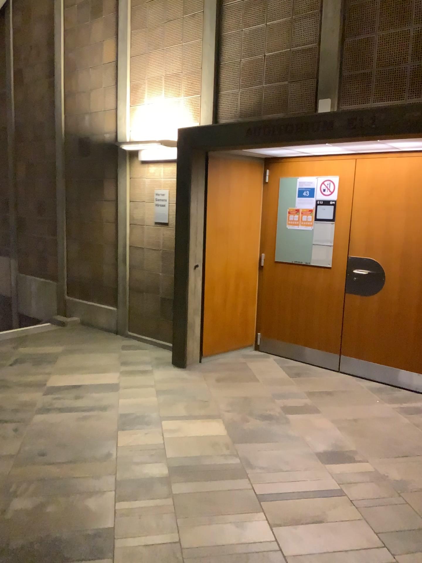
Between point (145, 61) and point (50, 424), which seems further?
point (145, 61)

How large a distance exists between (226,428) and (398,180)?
8.36ft

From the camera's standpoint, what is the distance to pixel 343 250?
4.47m

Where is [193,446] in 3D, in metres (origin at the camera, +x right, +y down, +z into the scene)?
(-0.11, 1.11, 3.04)

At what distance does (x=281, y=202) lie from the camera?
4.83 m

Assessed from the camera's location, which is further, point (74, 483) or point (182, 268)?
point (182, 268)

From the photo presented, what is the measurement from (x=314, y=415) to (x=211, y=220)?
6.70 ft

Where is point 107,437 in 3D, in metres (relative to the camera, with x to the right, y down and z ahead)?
(-0.67, 1.07, 3.09)

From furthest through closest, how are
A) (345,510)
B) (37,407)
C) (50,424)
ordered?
(37,407) > (50,424) > (345,510)

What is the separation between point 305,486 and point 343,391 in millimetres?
1556

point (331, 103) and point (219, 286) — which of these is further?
point (219, 286)

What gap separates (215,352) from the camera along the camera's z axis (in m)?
4.86

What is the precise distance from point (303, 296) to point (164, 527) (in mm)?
2951

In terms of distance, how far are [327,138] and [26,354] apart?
3.46 m

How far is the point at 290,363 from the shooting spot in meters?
4.81

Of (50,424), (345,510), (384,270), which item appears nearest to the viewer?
(345,510)

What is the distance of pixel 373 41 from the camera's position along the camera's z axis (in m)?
3.45

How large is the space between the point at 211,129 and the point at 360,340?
7.82 ft

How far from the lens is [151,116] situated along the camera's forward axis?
4.94 metres

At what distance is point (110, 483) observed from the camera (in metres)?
2.59

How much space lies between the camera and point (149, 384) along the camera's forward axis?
4047 mm

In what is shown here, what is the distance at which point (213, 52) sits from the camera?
4.39 meters

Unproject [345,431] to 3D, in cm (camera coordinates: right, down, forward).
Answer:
(96, 111, 334)
